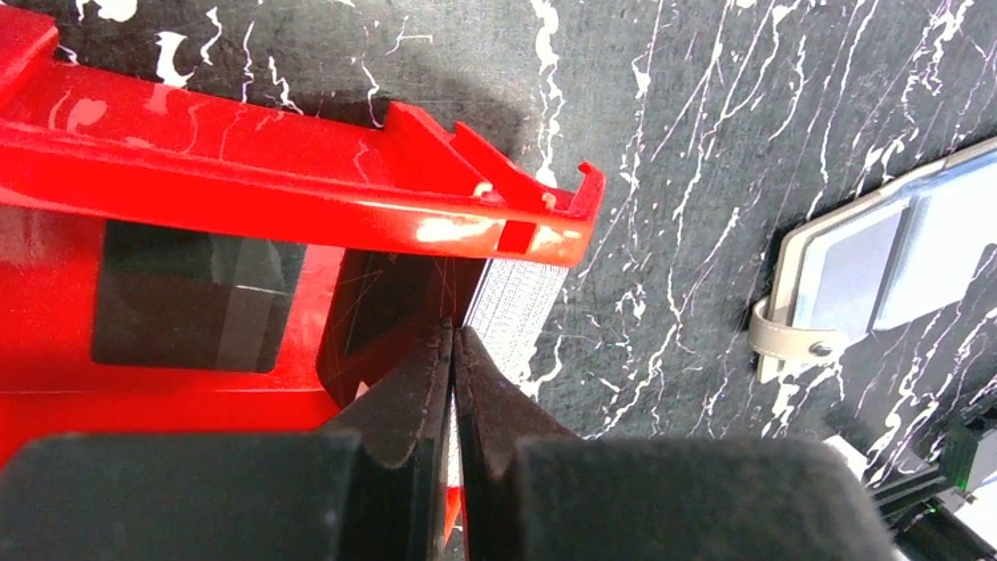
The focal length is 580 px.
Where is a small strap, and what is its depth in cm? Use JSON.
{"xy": [782, 342], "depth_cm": 27.7}
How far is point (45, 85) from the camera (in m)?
0.11
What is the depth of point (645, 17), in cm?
18.3
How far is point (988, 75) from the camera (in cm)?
26.2
